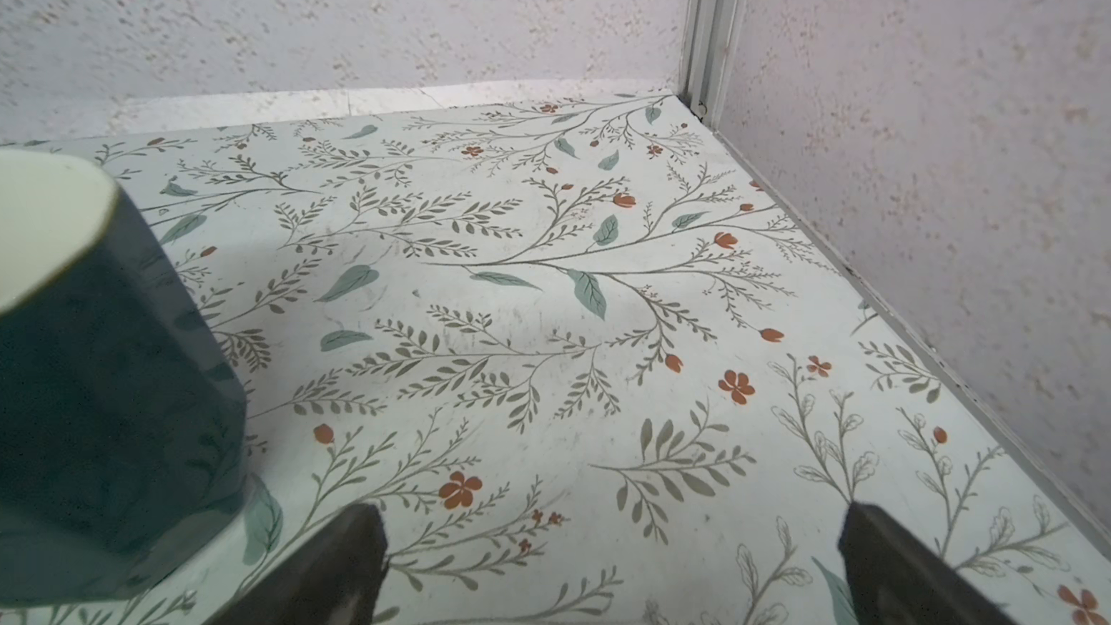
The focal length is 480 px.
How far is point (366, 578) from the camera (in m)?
0.089
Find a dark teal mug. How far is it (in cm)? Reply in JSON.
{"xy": [83, 397], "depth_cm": 11.0}
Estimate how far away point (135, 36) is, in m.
0.364
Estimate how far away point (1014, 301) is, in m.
0.265
